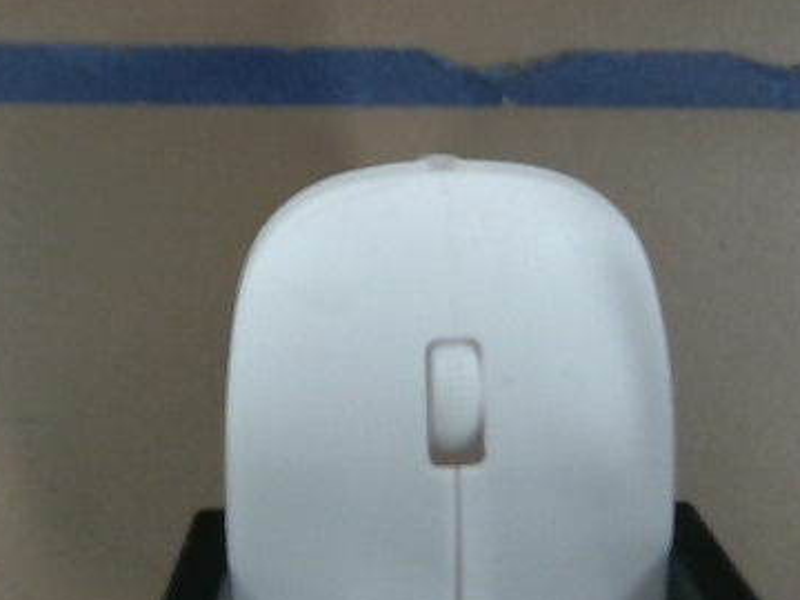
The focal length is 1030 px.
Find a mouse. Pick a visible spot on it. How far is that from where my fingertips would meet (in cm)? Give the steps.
Where the fingertips would meet: pixel (441, 561), depth ≈ 16.0 cm
Mouse: pixel (452, 447), depth ≈ 13.8 cm
Forward = object depth - fingertip depth = 13.8 - 16.0 = -2.2 cm
Right of the fingertips ≈ 0.0 cm
Down from the fingertips ≈ -2.3 cm
Distance = √(forward² + right² + down²) = √((-2.2)² + 0.0² + (-2.3)²) = 3.2 cm
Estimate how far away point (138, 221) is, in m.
0.18
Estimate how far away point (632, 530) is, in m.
0.14
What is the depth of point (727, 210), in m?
0.19
